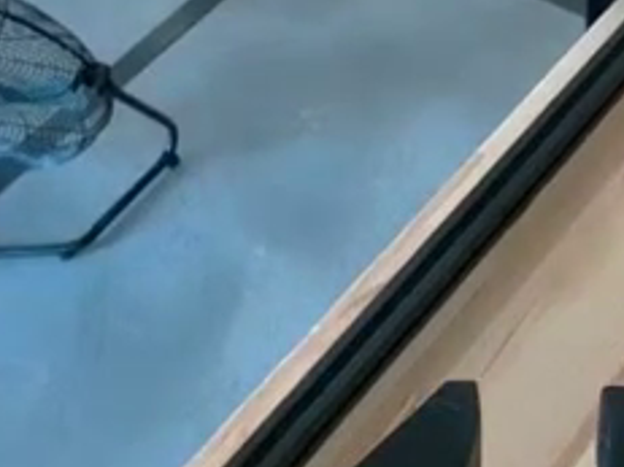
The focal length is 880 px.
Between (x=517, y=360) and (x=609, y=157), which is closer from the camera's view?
(x=517, y=360)

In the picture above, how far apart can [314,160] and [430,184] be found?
23.4 centimetres

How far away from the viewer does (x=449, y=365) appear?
1.286 ft

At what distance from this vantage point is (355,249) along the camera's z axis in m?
1.514

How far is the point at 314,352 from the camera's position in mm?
398

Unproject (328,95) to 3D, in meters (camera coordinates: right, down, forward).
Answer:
(0.038, -0.267, 1.743)

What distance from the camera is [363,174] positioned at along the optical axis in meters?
1.605

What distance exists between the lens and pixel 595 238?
0.407 metres

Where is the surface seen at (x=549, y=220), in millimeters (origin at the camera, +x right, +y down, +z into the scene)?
(117, -7, 420)

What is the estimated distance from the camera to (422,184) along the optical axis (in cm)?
155.2

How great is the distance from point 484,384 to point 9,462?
4.102ft

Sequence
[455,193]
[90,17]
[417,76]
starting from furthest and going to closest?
[90,17] → [417,76] → [455,193]

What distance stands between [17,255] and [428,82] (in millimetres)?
824

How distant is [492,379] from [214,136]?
4.676 feet

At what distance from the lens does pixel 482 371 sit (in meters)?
0.385

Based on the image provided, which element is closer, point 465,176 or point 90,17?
point 465,176

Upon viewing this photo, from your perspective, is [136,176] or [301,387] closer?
[301,387]

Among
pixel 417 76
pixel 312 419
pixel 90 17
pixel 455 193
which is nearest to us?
pixel 312 419

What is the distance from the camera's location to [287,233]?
61.97 inches

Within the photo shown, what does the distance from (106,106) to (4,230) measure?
395mm

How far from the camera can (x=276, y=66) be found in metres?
1.827

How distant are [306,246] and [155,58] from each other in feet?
2.095

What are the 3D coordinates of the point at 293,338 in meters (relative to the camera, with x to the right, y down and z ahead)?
(-0.026, 0.172, 1.445)
